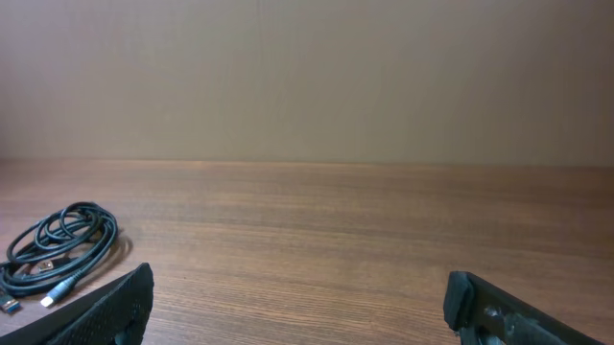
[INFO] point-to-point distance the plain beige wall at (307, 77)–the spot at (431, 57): 21.5 cm
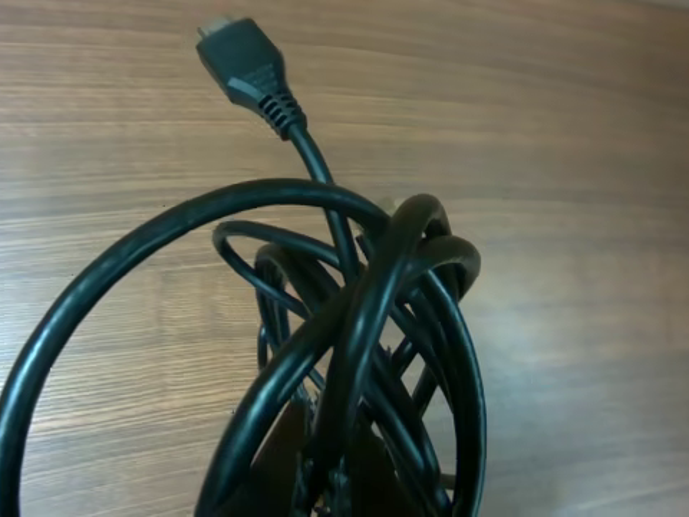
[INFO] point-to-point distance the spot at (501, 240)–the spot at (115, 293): 31.7 cm
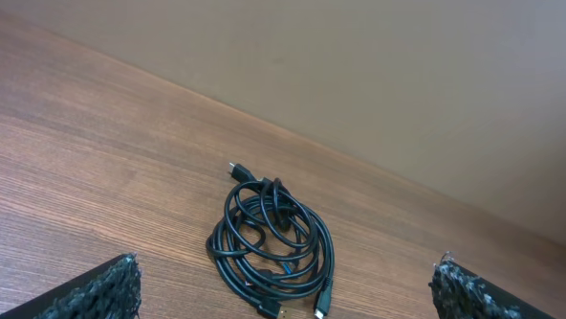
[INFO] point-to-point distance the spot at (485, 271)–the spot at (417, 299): 22.0 cm
